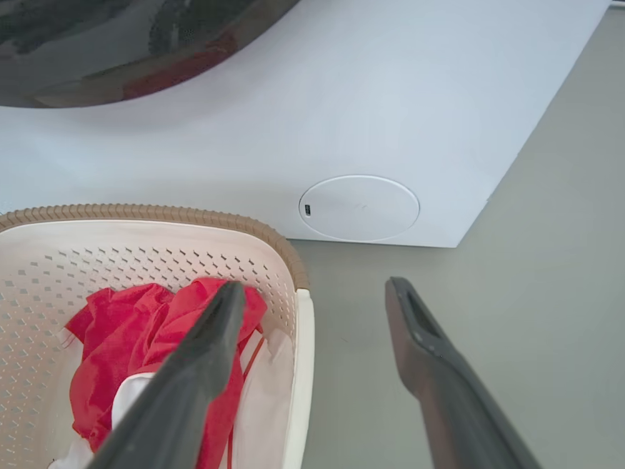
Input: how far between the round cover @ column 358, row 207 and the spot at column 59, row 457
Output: 33.3 cm
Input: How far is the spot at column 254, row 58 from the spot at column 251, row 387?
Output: 23.2 cm
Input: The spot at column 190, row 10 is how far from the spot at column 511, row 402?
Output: 35.3 cm
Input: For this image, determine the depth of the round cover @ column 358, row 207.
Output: 29.7 cm
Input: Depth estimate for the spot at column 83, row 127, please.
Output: 24.7 cm
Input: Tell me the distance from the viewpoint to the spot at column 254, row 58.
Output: 18.4 cm
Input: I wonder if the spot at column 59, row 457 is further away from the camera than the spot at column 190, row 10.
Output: Yes
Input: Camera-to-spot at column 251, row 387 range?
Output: 27.5 cm
